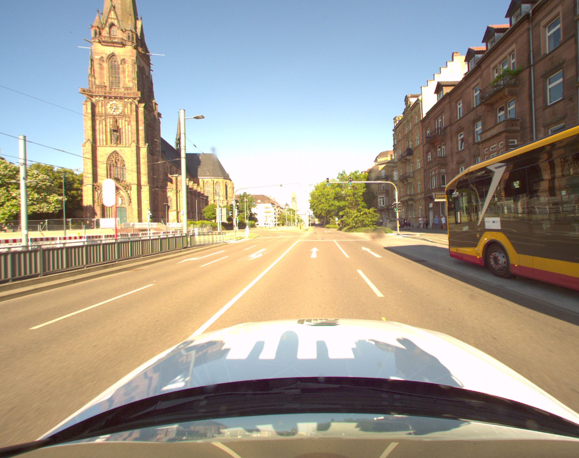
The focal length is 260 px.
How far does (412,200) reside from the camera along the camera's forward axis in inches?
1547

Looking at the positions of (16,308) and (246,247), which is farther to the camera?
(246,247)

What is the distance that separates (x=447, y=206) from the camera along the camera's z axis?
8.71 meters

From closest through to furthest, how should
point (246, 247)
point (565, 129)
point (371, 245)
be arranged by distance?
point (565, 129)
point (371, 245)
point (246, 247)

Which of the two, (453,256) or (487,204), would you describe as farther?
(453,256)

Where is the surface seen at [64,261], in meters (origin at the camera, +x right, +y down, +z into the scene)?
(-7.27, 1.02, 9.18)

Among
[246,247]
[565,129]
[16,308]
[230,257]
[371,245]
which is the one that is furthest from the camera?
[246,247]

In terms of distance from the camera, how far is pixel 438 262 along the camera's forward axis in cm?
890

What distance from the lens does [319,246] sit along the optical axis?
52.6ft

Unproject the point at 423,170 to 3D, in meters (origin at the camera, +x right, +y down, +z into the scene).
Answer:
(19.90, -8.48, 35.53)

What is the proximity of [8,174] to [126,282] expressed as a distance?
56.9m

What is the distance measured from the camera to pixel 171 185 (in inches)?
2936

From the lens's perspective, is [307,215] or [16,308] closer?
[16,308]

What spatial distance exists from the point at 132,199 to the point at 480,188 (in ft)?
226

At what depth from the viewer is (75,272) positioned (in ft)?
31.0

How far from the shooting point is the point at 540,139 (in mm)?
4741

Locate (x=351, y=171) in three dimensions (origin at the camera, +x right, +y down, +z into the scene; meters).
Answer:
(17.81, -15.87, 69.84)

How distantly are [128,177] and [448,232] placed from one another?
7079cm

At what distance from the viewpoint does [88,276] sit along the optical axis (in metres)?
9.35

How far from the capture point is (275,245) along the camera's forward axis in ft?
59.6

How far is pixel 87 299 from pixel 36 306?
2.83 ft

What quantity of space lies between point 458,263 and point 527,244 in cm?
343

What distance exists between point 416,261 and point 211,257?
987 cm
